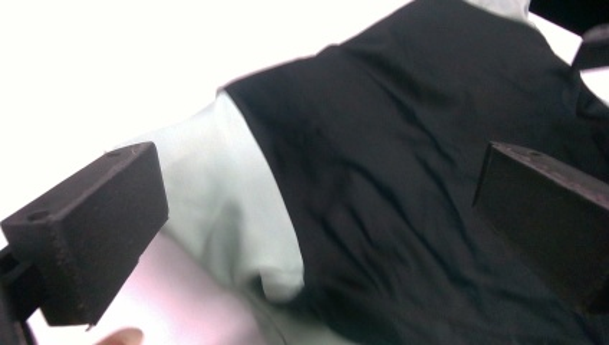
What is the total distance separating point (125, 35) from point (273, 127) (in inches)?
5.76

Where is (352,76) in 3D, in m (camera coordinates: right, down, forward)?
(0.033, -0.067, 0.219)

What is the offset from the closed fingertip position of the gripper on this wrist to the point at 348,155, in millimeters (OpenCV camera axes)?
(21, -5, 77)

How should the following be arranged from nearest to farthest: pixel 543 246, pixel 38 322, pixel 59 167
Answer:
pixel 543 246 < pixel 38 322 < pixel 59 167

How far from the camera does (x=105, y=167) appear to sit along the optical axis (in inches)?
2.74

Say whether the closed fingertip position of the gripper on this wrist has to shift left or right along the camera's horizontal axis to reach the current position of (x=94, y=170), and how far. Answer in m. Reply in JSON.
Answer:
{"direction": "left", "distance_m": 0.051}

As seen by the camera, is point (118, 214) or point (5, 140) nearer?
point (118, 214)

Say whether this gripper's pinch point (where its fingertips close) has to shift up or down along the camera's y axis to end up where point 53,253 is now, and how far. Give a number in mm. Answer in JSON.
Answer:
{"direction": "down", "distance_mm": 18}

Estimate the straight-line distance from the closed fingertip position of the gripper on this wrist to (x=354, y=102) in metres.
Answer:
0.11

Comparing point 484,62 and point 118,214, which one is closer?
point 118,214

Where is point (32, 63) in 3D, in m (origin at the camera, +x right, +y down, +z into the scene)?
(-0.179, -0.071, 0.203)

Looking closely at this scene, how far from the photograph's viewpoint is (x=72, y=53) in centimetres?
21.4

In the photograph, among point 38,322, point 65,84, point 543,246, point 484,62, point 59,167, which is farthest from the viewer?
point 484,62

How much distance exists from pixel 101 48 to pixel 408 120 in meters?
0.22

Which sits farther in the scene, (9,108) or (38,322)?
(9,108)

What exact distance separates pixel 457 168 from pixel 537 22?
0.945ft

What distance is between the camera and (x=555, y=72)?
9.44 inches

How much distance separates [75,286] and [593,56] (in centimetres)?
25.1

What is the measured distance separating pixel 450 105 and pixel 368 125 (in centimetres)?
6.3

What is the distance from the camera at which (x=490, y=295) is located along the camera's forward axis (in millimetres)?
158

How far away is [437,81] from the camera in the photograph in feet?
0.72

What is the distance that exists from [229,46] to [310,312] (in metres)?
0.20

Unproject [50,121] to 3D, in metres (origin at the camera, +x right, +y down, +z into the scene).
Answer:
(-0.149, -0.030, 0.181)

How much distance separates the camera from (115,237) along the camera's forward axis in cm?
6.4

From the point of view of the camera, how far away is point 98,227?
0.06 meters

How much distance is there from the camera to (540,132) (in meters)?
0.22

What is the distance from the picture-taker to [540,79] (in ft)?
0.77
